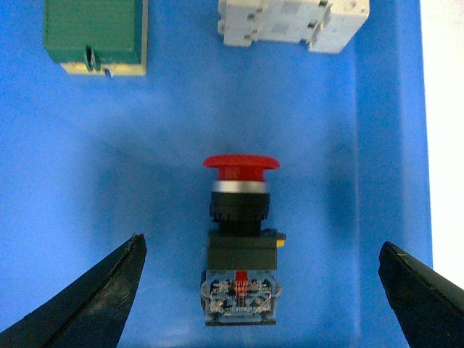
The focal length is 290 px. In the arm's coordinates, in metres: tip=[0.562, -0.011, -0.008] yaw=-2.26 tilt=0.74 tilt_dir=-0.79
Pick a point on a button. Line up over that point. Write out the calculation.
Button: pixel (240, 243)
Spot straight below the gripper: (245, 239)
Offset right in the image ≈ -0.003 m
Offset up in the image ≈ -0.001 m
Image right, in the arm's axes = (cos(yaw), sin(yaw)) = (cos(-2.26), sin(-2.26)) = (-0.636, -0.772)
Image up, in the arm's axes = (-sin(yaw), cos(yaw)) = (0.772, -0.636)
Move = offset right × image right + offset up × image up = -0.003 × (-0.636, -0.772) + (-0.001) × (0.772, -0.636) = (0.001, 0.003) m
Target = tip + move = (0.562, -0.011) + (0.001, 0.003) = (0.563, -0.008) m
Length of the move = √(0.001² + 0.003²) = 0.003 m
Lined up already (within 0.02 m)? 0.003 < 0.02, so yes
